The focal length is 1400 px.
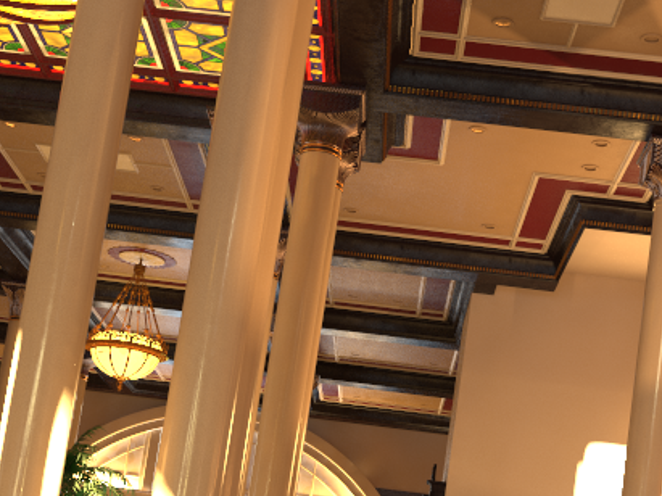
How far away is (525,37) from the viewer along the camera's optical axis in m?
11.9

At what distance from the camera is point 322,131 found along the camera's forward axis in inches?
492

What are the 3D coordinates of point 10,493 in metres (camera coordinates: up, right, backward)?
(-1.22, -1.58, -6.87)

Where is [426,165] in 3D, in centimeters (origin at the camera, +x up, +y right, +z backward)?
(83, 99, -1494)

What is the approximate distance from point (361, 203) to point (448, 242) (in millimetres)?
1440

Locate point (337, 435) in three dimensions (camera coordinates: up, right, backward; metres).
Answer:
(-3.91, 0.20, -28.97)

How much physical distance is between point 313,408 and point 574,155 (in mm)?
15078

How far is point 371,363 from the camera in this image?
2444 cm

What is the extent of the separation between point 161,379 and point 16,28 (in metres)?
16.2

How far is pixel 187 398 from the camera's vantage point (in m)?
6.99

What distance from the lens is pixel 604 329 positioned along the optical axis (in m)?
18.0

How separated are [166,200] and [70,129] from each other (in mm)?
9810

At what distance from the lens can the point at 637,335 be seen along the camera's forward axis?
59.0ft

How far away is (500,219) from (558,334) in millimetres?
2452

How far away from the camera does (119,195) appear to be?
1728cm

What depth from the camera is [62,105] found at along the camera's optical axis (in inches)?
296

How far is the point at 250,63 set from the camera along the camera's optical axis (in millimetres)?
7496

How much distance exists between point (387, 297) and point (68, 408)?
520 inches
